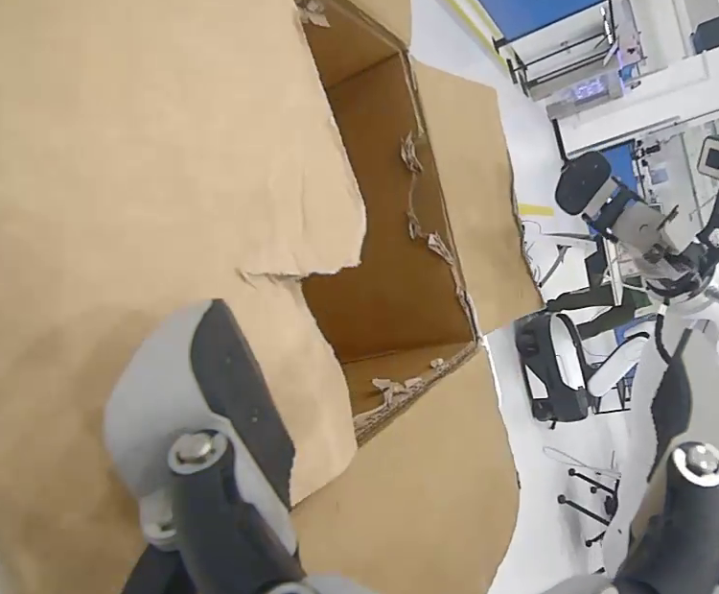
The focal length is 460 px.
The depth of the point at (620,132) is 493.3 centimeters.
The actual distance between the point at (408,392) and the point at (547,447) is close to 303.9 centimeters.
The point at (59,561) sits 11.3 centimeters from the camera.
